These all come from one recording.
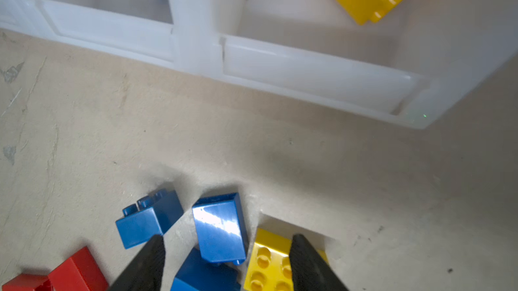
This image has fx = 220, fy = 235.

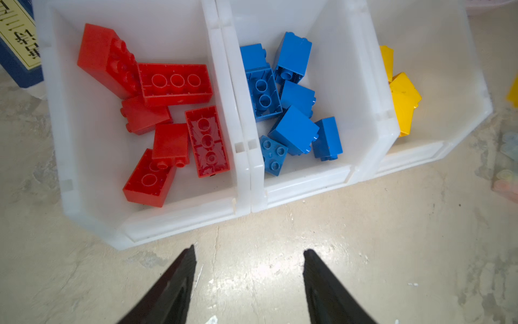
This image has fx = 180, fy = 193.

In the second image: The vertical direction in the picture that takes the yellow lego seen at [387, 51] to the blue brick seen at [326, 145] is down.
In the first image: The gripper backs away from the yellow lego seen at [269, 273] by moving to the left.
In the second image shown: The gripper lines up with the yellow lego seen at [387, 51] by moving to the right.
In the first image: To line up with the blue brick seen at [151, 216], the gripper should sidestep left.
